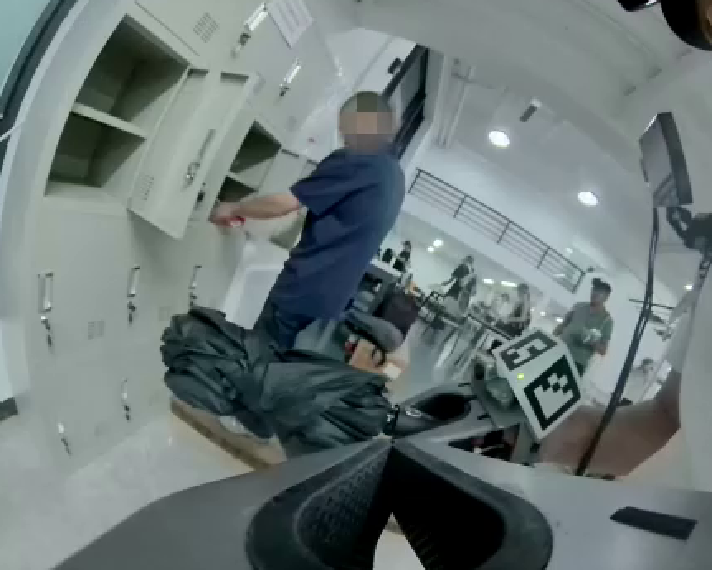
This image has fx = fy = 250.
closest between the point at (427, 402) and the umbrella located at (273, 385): umbrella located at (273, 385)
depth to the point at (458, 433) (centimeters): 18.2
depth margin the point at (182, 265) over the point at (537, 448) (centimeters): 69.9
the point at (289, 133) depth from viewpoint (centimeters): 105.5
